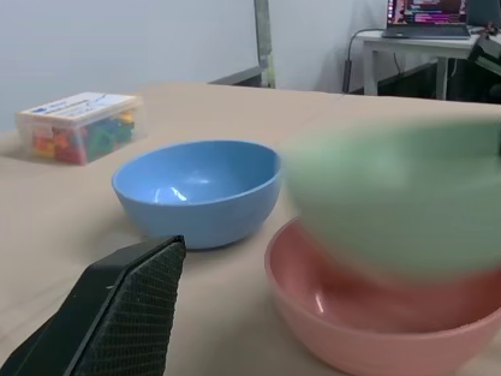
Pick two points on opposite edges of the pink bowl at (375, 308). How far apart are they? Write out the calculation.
Physical span ≈ 10.4 cm
Endpoints: (272, 286), (494, 335)
Apparent span = √((494 − 272)² + (335 − 286)²) = 227 px
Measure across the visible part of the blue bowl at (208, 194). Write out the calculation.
Physical span ≈ 12.0 cm
Endpoints: (117, 194), (278, 194)
Apparent span = 278 − 117 = 161 px
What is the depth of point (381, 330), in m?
0.270
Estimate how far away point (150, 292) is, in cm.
8.2
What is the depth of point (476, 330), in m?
0.203
